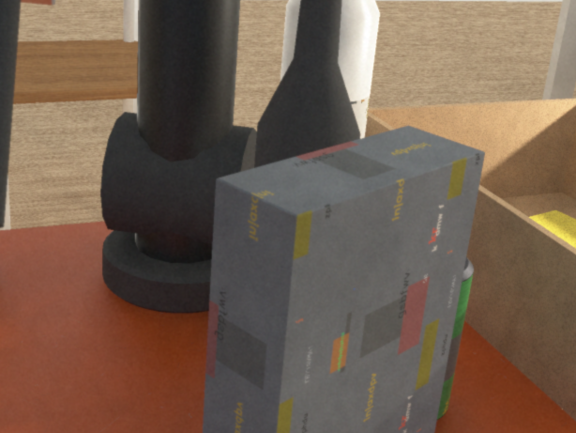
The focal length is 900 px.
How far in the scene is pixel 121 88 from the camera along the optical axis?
193.1 centimetres

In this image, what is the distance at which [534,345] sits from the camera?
2.321 ft

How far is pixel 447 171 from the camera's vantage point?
19.79 inches

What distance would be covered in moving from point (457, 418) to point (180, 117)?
12.43 inches

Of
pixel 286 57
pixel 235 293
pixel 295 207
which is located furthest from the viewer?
pixel 286 57

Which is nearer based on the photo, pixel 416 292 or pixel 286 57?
pixel 416 292

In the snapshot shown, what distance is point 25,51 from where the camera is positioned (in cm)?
212.9

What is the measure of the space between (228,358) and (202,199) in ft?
0.886

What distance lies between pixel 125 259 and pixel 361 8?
308mm

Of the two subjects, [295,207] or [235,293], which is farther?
[235,293]

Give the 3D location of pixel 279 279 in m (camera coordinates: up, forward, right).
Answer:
(-0.031, 0.437, -0.004)

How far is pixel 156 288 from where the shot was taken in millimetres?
752

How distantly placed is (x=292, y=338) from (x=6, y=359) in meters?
0.322

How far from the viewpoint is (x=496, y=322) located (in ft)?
2.463

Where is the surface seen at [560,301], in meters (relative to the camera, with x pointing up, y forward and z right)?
(-0.063, 0.674, 0.205)

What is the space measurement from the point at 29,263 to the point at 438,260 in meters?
0.440

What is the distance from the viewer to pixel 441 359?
57.7cm

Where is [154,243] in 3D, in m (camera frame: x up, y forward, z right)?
(-0.023, 0.772, -0.115)

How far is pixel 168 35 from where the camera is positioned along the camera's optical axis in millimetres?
694

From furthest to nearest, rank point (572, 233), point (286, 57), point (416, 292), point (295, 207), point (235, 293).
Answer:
point (572, 233)
point (286, 57)
point (416, 292)
point (235, 293)
point (295, 207)

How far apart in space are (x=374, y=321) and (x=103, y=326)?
0.310 m

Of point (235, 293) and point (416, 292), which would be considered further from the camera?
point (416, 292)

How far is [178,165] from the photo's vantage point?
2.410ft
